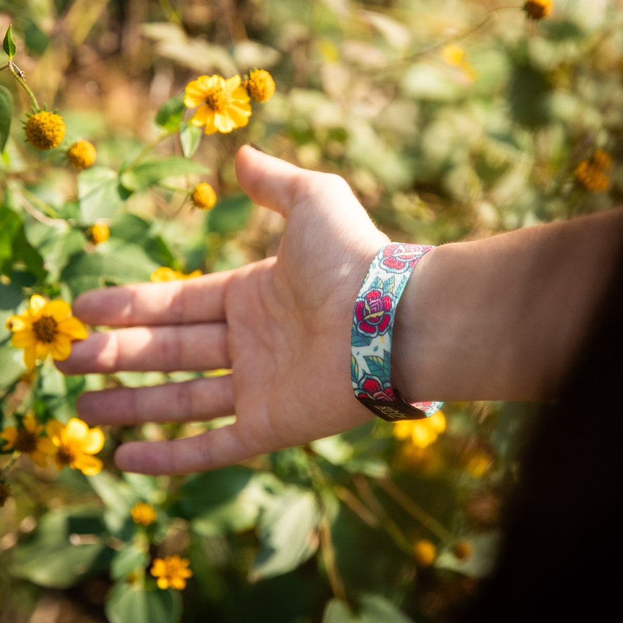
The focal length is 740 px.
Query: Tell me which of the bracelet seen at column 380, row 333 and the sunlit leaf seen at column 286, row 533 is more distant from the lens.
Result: the sunlit leaf
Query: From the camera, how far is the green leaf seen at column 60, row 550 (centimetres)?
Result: 36.8cm
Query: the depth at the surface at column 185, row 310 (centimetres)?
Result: 35.4cm
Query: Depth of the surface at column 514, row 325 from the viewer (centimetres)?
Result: 28.1cm
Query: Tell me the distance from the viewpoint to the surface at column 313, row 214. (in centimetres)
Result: 31.9cm
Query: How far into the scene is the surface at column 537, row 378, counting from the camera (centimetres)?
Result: 27.5cm
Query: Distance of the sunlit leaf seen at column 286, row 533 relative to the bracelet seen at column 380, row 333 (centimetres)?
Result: 13.2cm
